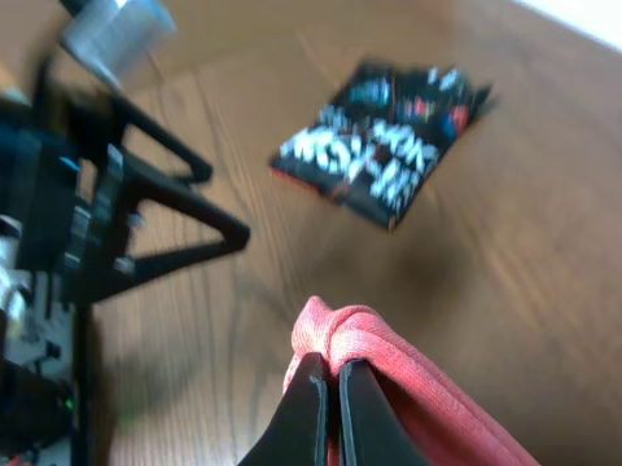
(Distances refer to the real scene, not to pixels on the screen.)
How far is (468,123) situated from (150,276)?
1.395 feet

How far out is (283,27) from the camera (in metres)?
0.763

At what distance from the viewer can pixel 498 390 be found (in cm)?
31.6

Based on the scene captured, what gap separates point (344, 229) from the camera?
0.447 m

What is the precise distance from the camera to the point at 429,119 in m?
0.485

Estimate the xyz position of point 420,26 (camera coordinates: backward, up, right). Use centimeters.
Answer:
(-66.6, 33.3, 17.7)

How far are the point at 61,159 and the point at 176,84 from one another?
1.981 feet

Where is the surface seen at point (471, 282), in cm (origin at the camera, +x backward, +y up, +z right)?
(-37.6, -4.5, 14.6)

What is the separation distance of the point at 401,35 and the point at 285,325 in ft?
1.678

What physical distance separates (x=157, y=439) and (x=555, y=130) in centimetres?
51.2

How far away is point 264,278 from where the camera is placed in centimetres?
43.3

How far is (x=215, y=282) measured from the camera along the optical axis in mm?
445

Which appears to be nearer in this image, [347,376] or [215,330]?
[347,376]

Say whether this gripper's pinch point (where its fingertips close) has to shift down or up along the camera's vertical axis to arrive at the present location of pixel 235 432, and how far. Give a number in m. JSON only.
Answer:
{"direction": "down", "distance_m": 0.129}

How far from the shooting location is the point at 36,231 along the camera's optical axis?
0.178 m

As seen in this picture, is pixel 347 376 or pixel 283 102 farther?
pixel 283 102

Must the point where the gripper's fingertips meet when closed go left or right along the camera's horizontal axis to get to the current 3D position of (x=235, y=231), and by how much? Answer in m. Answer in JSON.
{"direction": "left", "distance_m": 0.041}

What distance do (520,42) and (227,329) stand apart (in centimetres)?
55.3

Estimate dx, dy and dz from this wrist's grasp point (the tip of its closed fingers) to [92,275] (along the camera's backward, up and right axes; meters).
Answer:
(-0.084, 0.017, -0.095)

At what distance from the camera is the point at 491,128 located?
1.604 ft

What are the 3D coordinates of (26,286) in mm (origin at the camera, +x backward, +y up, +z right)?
(-472, -59, -311)

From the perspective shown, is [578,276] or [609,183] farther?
[609,183]

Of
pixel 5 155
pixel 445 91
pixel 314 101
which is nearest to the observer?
pixel 5 155

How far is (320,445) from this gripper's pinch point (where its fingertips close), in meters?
0.035

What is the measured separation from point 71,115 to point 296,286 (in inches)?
10.12

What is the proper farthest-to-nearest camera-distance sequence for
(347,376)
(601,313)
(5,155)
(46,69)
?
(601,313), (46,69), (5,155), (347,376)

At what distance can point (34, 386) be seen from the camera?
359 mm
